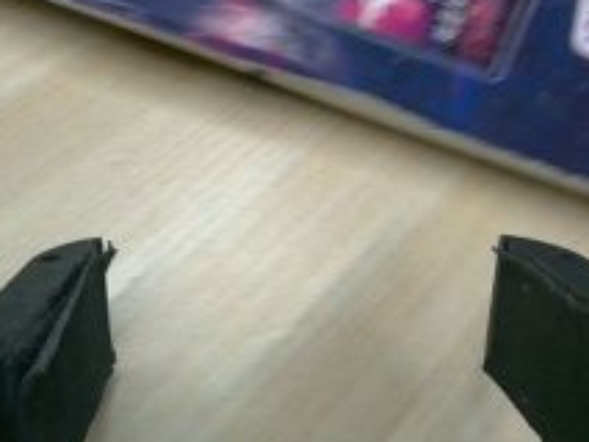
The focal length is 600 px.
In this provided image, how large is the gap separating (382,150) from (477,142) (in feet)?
0.071

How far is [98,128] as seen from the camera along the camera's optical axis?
0.417 ft

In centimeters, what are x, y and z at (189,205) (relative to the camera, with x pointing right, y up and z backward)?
(-2.2, 0.3, -12.4)

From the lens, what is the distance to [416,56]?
0.479 feet

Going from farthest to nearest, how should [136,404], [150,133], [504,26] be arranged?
[504,26] → [150,133] → [136,404]

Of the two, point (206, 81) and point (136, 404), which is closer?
point (136, 404)

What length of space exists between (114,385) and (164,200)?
39 mm

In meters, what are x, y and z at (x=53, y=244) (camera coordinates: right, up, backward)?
(-0.047, -0.005, -0.113)

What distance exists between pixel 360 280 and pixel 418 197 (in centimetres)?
2.7

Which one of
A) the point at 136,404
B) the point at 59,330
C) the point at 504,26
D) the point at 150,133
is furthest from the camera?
the point at 504,26

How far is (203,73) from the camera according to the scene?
141 mm

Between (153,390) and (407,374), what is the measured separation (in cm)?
4.9

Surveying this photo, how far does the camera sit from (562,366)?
0.077 metres

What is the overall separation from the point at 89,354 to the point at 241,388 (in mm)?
36

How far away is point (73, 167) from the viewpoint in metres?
0.122

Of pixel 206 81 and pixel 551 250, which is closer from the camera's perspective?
pixel 551 250

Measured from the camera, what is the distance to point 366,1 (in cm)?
14.7

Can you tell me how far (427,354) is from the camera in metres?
0.122

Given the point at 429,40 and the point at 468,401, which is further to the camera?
the point at 429,40

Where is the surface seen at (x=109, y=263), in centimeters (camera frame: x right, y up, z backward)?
(-3.5, -0.8, -11.2)

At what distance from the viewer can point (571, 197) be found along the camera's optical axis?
15.1 centimetres

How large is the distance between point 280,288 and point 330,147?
3.8 centimetres

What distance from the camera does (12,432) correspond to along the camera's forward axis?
5.9 cm
